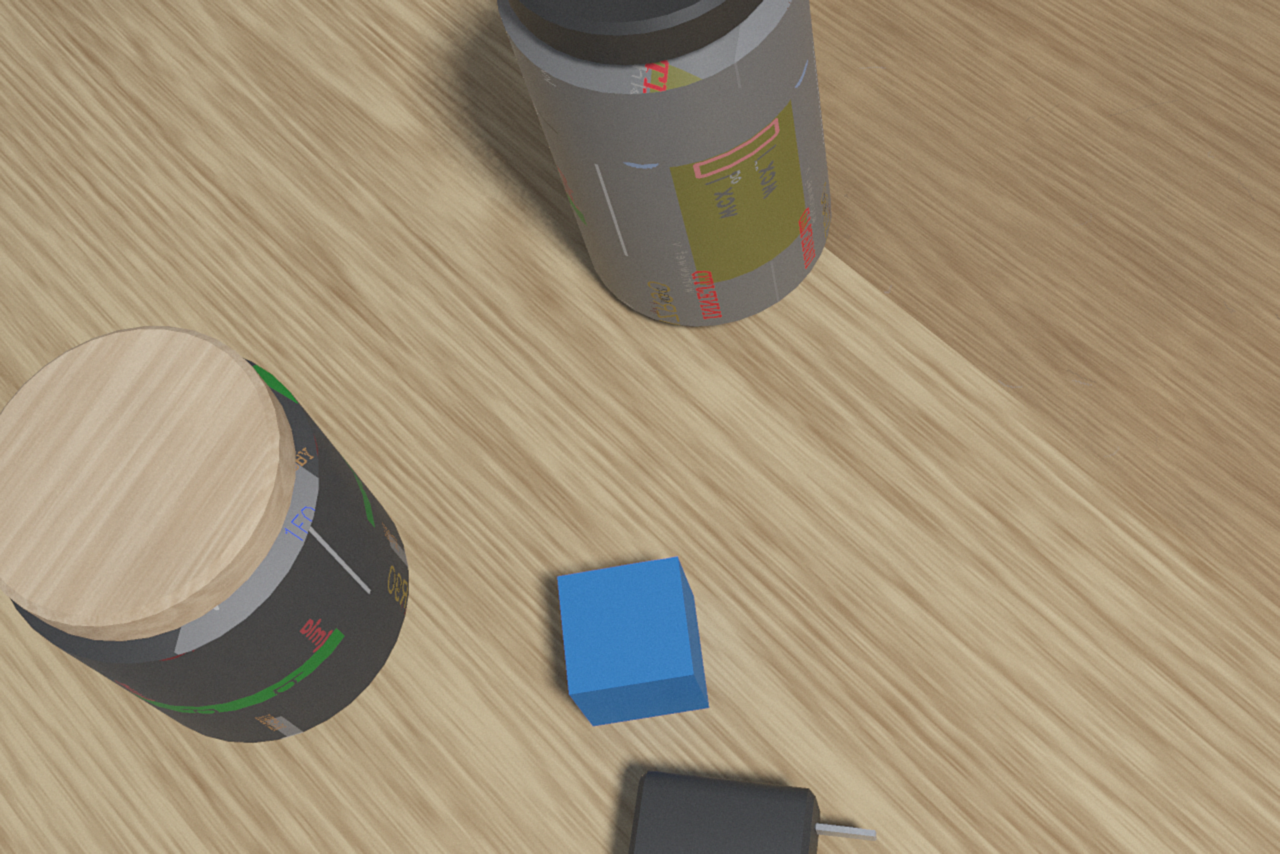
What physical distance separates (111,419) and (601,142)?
13.6 cm

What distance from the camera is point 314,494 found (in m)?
0.402

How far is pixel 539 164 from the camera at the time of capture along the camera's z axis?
0.533 meters

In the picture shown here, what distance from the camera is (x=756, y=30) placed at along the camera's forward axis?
388 millimetres

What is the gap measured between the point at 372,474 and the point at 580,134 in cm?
13.7

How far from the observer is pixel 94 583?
0.379 meters

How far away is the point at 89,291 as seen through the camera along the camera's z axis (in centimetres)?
54.1

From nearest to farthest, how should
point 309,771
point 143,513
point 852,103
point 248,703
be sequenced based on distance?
point 143,513 → point 248,703 → point 309,771 → point 852,103

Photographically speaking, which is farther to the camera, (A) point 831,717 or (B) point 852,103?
(B) point 852,103

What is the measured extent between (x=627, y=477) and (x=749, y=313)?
0.060m

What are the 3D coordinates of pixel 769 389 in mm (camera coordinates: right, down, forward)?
(38, -11, 487)

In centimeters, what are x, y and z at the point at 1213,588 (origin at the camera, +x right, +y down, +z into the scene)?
(15.2, 4.3, 44.1)

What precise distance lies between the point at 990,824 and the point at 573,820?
10.9 centimetres

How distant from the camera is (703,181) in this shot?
1.389 ft

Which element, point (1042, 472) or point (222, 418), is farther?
point (1042, 472)

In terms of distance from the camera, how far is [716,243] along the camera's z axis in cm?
45.1

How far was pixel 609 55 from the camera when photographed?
38.2 centimetres
